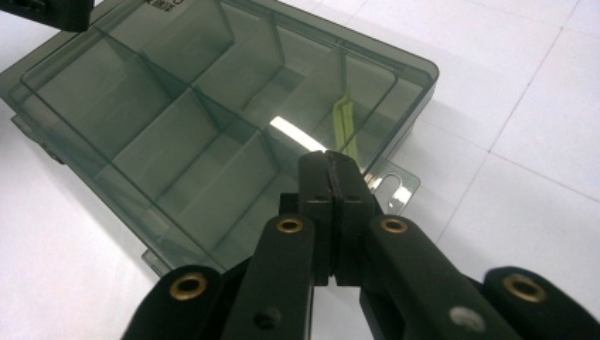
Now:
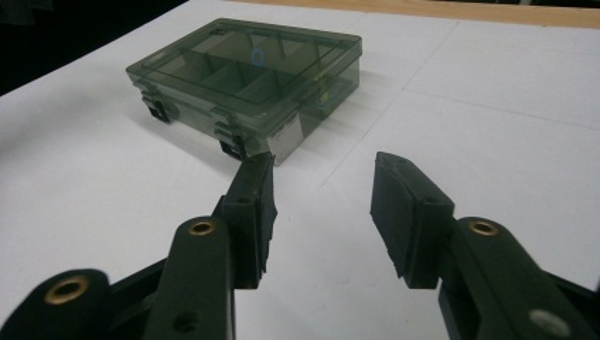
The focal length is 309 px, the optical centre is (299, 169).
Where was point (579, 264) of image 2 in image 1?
out of view
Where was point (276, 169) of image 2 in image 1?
hidden
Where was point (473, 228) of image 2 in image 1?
on the gripper
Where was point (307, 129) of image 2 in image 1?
hidden
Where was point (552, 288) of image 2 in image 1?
on the gripper
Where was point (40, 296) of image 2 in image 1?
on the gripper
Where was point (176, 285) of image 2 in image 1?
on the gripper
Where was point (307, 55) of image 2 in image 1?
[325, 78]
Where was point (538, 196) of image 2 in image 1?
out of view
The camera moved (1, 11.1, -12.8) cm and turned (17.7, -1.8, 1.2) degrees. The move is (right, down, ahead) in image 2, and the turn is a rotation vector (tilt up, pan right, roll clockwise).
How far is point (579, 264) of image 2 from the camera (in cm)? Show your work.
Same point in image 1: out of view, so can't triangulate
Depth ~ 15.5 cm
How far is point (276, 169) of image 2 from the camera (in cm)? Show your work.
Same point in image 1: hidden, so can't triangulate
Depth ~ 24.0 cm
